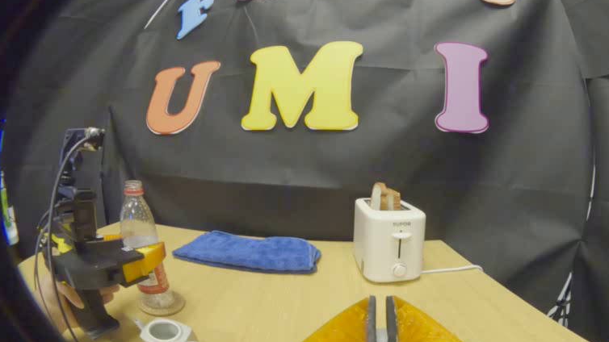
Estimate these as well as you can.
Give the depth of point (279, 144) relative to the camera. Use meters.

Point (279, 144) has a depth from the camera of 0.773 m.

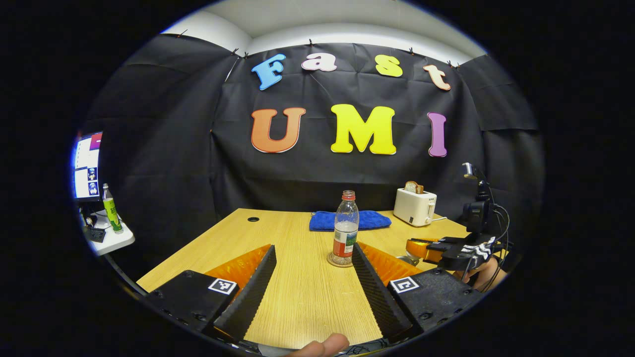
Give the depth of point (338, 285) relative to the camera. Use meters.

Point (338, 285) has a depth from the camera of 0.259 m.

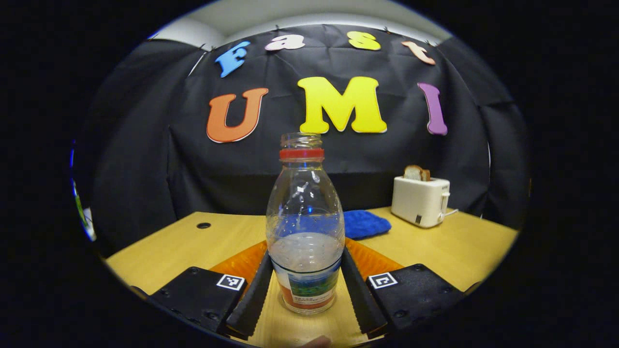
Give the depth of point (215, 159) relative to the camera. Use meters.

Point (215, 159) has a depth from the camera of 0.513 m.

